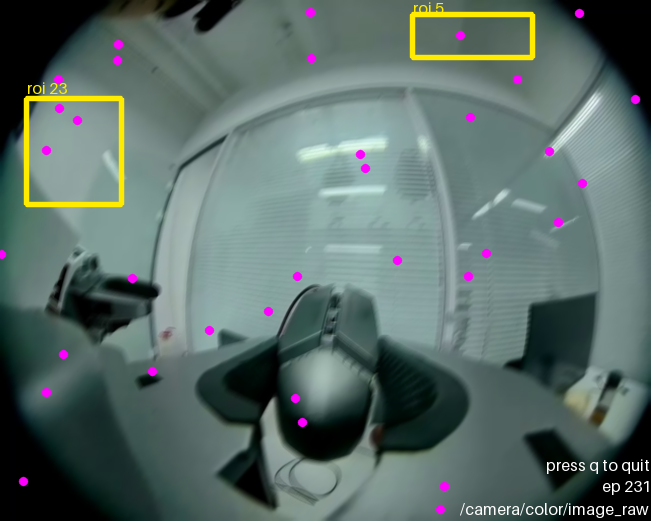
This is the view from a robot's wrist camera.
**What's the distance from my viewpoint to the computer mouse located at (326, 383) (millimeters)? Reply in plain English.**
Depth: 78 mm.

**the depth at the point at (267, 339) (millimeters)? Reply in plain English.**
Estimated at 91 mm.

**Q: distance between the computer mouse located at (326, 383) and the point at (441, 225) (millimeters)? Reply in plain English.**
Close to 597 mm.

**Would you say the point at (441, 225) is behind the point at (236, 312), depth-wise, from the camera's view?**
no

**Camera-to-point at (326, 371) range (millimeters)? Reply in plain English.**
It's 82 mm away.

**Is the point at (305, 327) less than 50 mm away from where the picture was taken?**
no

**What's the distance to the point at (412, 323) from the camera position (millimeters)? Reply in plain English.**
About 454 mm from the camera.

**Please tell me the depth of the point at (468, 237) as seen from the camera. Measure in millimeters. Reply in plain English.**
Its depth is about 436 mm.

